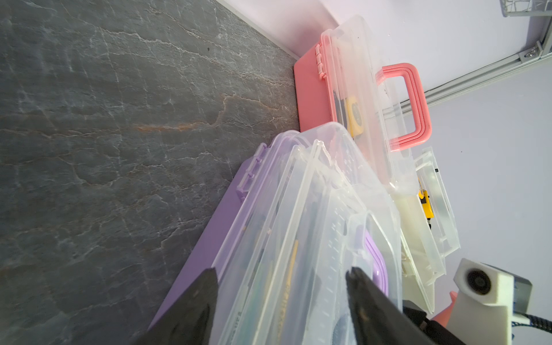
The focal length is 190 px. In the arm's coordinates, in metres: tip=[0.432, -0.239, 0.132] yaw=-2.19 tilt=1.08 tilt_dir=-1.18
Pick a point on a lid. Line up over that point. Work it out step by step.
Lid: at (365, 104)
Going straight down, the gripper lands at: (190, 267)
Error right in the picture ≈ 0.164 m
Error up in the picture ≈ 0.188 m
Picture right, in the arm's axes = (cos(yaw), sin(yaw)) = (cos(-2.19), sin(-2.19)) = (-0.580, -0.814)
Picture up, in the arm's axes = (-sin(yaw), cos(yaw)) = (0.814, -0.580)
Move = error right · picture right + error up · picture up = 0.164 · (-0.580, -0.814) + 0.188 · (0.814, -0.580) = (0.058, -0.243) m
New position = tip + move = (0.432, -0.239) + (0.058, -0.243) = (0.490, -0.482) m
Distance to move = √(0.058² + (-0.243)²) = 0.250 m
Lined up before the move (within 0.02 m)? 0.250 ≥ 0.02, so no
